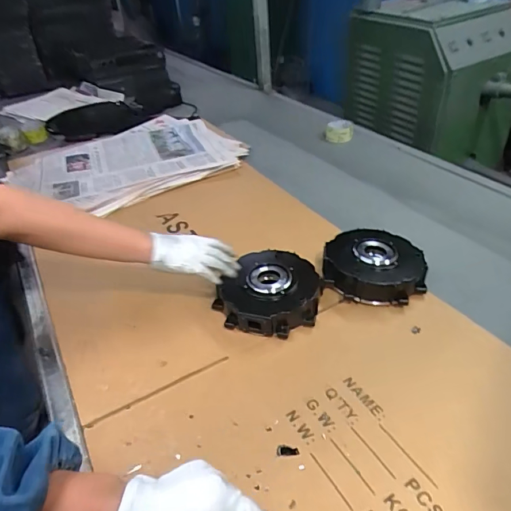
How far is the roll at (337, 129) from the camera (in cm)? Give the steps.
Edge pixels: (324, 132), (353, 132)
Real size ≈ 9.3 cm
Size in the image = 353 − 324 = 29 px
Focal length ≈ 420 px
Depth = focal length × real size ÷ size in the image = 420 × 9.3 ÷ 29 = 134.7 cm
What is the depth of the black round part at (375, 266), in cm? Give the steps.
Edge pixels: (321, 267), (428, 267)
Real size ≈ 19.6 cm
Size in the image = 428 − 321 = 107 px
Depth = focal length × real size ÷ size in the image = 420 × 19.6 ÷ 107 = 76.9 cm
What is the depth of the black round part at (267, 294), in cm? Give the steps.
Edge pixels: (216, 293), (321, 293)
Real size ≈ 18.2 cm
Size in the image = 321 − 216 = 105 px
Depth = focal length × real size ÷ size in the image = 420 × 18.2 ÷ 105 = 72.8 cm
